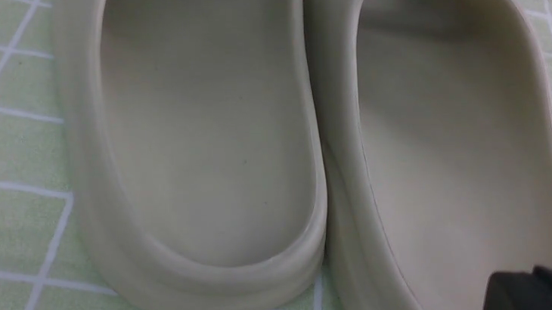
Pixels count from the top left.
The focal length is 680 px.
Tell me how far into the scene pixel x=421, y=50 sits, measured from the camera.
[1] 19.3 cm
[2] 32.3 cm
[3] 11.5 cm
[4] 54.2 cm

2

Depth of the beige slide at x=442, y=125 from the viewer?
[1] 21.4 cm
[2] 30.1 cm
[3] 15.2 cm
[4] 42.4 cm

2

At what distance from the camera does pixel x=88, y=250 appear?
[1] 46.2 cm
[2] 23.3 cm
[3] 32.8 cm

2

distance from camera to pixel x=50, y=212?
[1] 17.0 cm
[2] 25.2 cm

2

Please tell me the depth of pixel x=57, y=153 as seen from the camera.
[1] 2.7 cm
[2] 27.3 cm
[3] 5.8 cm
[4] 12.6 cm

2

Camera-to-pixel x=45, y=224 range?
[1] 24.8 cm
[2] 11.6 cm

1

